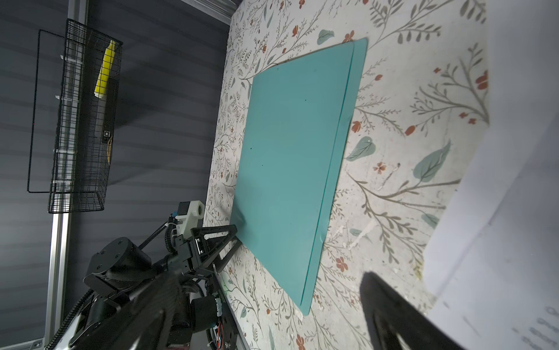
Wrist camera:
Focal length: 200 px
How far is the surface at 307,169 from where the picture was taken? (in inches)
Estimated at 10in.
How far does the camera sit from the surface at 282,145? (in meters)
It's roughly 0.32m from the lens.
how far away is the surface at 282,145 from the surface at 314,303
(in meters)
The distance is about 0.21m.
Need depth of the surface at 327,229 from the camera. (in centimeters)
That's 23cm.
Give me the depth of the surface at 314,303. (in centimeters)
Looks like 23cm.
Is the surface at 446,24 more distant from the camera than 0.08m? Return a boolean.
true
